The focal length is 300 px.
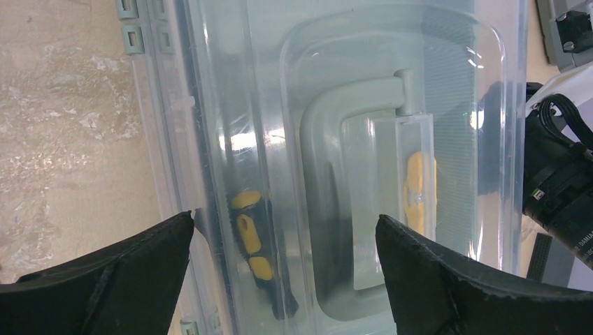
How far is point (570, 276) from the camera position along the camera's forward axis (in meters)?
0.598

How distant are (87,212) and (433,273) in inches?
11.87

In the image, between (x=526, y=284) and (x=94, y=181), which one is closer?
(x=526, y=284)

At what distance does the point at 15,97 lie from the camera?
0.243 meters

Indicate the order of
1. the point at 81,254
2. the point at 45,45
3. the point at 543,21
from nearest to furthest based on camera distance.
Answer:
1. the point at 45,45
2. the point at 81,254
3. the point at 543,21

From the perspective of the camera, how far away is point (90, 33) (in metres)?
0.256

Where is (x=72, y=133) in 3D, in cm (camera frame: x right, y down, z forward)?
(-20.1, -3.2, 26.1)

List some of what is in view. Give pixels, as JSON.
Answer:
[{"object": "black-and-yellow grip", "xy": [252, 241]}, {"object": "grey-green top handle", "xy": [329, 115]}]

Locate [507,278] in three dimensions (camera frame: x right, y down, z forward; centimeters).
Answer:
(5.1, 2.7, 7.4)

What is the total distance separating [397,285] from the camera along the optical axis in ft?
0.376

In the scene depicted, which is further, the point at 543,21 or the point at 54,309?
the point at 543,21

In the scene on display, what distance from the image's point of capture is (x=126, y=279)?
0.088m

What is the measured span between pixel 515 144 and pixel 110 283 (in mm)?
247

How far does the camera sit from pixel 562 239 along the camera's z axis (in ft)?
0.644

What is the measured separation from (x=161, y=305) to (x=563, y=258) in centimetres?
74.4

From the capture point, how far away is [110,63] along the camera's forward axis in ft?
0.870

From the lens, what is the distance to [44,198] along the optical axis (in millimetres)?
259

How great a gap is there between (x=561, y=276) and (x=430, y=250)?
0.704m
